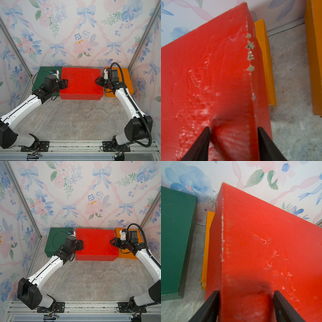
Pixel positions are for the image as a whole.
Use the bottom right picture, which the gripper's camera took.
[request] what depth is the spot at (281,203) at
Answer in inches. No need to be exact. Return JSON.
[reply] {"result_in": 18}
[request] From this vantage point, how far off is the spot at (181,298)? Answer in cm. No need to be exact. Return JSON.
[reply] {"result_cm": 28}
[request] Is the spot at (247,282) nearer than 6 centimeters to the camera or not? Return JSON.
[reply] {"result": false}
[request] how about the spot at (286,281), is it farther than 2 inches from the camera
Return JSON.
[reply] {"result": true}
